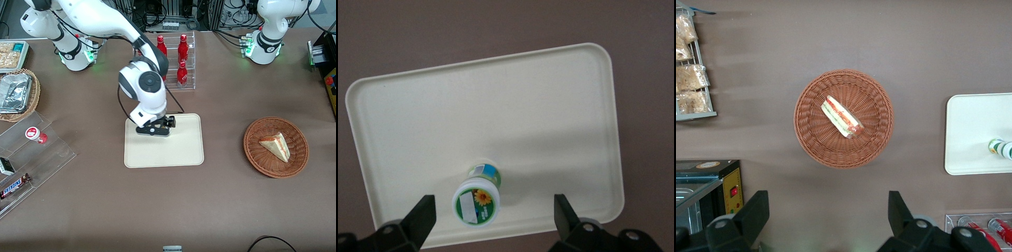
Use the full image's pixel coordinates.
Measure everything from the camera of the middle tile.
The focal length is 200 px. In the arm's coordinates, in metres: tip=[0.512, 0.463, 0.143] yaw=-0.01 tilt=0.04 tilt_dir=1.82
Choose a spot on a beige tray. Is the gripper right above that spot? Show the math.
Beige tray: pixel (495, 105)
Spot straight below the gripper: (503, 152)
Error right in the image ~ -0.010 m
Error up in the image ~ 0.072 m
Image right, in the arm's axes = (cos(yaw), sin(yaw)) = (cos(-0.01), sin(-0.01)) = (1.000, -0.010)
Image up, in the arm's axes = (-sin(yaw), cos(yaw)) = (0.010, 1.000)
Move = error right * image right + error up * image up = -0.010 * (1.000, -0.010) + 0.072 * (0.010, 1.000) = (-0.009, 0.072) m
Goal = tip + move = (0.512, 0.463) + (-0.009, 0.072) = (0.503, 0.535) m
Length of the move = sqrt((-0.009)**2 + 0.072**2) = 0.073 m
Lined up (within 0.02 m)? 0.073 >= 0.02, so no
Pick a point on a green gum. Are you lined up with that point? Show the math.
Green gum: pixel (475, 202)
Spot straight below the gripper: (503, 152)
Error right in the image ~ -0.029 m
Error up in the image ~ -0.039 m
Image right, in the arm's axes = (cos(yaw), sin(yaw)) = (cos(-0.01), sin(-0.01)) = (1.000, -0.010)
Image up, in the arm's axes = (-sin(yaw), cos(yaw)) = (0.010, 1.000)
Move = error right * image right + error up * image up = -0.029 * (1.000, -0.010) + (-0.039) * (0.010, 1.000) = (-0.029, -0.039) m
Goal = tip + move = (0.512, 0.463) + (-0.029, -0.039) = (0.483, 0.424) m
Length of the move = sqrt((-0.029)**2 + (-0.039)**2) = 0.049 m
Lined up (within 0.02 m)? 0.049 >= 0.02, so no
